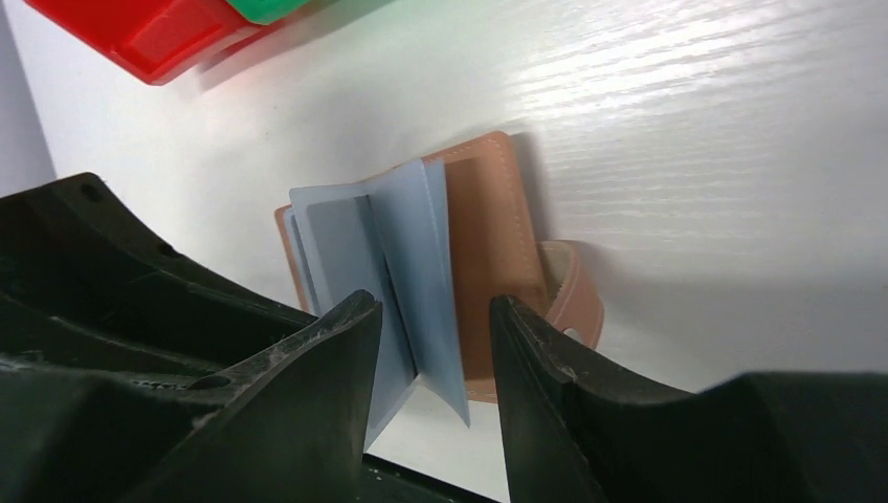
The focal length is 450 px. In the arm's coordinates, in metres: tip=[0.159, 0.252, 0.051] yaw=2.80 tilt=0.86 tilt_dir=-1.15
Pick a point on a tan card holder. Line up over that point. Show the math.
Tan card holder: at (504, 264)
Where the gripper would land: (489, 276)
Error right in the picture ~ 0.005 m
Error up in the picture ~ 0.006 m
Picture right, in the arm's axes = (cos(yaw), sin(yaw)) = (cos(2.80), sin(2.80)) = (-0.942, 0.335)
Picture up, in the arm's axes = (-sin(yaw), cos(yaw)) = (-0.335, -0.942)
Move = error right * picture right + error up * picture up = 0.005 * (-0.942, 0.335) + 0.006 * (-0.335, -0.942) = (-0.007, -0.004) m
New position = tip + move = (0.159, 0.252) + (-0.007, -0.004) = (0.152, 0.248) m
Distance to move = sqrt((-0.007)**2 + (-0.004)**2) = 0.008 m
Lined up already (within 0.02 m)? 0.008 < 0.02, so yes
